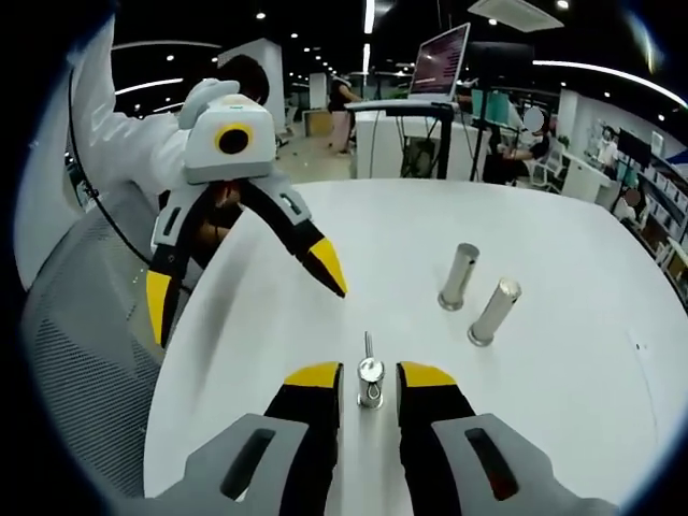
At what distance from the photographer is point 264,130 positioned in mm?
135

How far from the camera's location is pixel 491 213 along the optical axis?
35.1cm

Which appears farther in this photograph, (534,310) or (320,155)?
(320,155)

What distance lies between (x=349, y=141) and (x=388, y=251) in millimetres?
3738

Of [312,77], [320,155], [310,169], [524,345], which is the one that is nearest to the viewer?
[524,345]

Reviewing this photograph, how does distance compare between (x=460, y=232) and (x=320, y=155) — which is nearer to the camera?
(x=460, y=232)

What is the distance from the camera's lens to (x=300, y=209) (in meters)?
0.19

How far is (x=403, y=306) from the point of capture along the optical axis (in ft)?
0.68

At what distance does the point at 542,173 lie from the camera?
1545 mm

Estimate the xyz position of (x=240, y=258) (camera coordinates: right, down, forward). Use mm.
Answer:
(-153, -7, 272)

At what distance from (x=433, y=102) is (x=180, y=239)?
1.744 ft

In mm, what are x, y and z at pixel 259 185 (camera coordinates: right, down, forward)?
(-83, -67, 175)

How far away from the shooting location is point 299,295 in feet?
0.73

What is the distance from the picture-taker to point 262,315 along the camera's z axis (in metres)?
0.20

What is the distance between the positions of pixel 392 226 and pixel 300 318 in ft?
0.61

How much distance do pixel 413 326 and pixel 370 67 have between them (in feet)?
18.61

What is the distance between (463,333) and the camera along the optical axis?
0.595ft
